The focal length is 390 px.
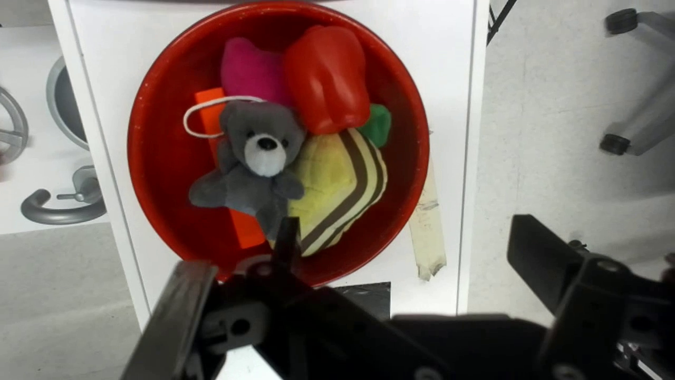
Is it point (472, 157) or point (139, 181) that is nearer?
point (139, 181)

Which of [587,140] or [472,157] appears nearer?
[472,157]

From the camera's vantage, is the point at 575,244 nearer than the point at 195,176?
No

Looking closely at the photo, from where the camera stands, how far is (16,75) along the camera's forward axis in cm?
54.7

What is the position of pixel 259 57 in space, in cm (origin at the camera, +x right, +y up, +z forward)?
(-4.0, 6.9, 20.1)

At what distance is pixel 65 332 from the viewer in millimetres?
1187

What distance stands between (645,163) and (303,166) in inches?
56.14

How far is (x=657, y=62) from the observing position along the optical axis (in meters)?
1.106

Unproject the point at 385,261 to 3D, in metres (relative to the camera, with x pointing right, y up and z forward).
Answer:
(0.037, -0.054, 0.291)

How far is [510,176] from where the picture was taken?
115.3 centimetres

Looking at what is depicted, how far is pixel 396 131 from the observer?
23.0cm

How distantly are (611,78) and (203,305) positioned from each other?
134.2 centimetres

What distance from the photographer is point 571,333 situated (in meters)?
0.083

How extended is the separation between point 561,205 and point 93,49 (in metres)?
1.316

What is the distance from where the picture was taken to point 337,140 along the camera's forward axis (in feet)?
0.648

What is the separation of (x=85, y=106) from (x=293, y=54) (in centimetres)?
13.7

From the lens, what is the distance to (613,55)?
108.1 centimetres
